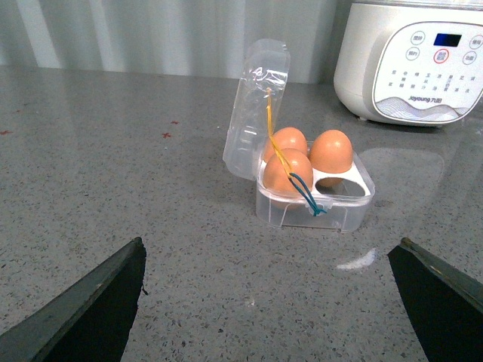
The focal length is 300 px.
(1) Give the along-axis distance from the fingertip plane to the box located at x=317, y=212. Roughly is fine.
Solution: Still 11 centimeters.
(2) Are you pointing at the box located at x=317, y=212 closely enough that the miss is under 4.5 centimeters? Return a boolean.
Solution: False
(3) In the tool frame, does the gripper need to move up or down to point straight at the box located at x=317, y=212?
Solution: The gripper should go down.
